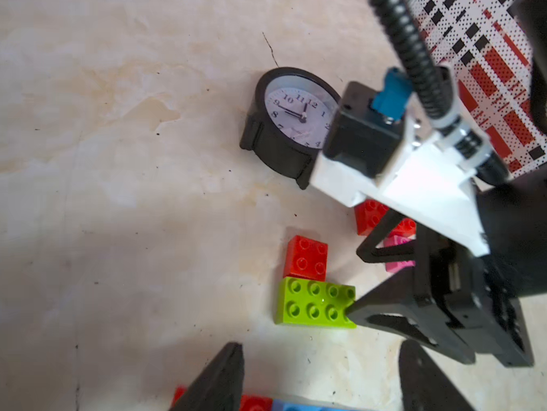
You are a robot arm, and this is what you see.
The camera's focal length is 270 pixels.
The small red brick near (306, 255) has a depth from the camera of 8.9 inches.
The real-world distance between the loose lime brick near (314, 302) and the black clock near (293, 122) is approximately 6.4 inches.
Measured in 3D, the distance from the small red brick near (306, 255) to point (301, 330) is 2.2 inches.
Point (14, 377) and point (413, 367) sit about 8.1 inches from each other.
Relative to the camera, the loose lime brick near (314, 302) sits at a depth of 8.3 inches.
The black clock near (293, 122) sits 10.7 inches from the camera.
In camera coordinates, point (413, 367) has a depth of 3.0 inches.
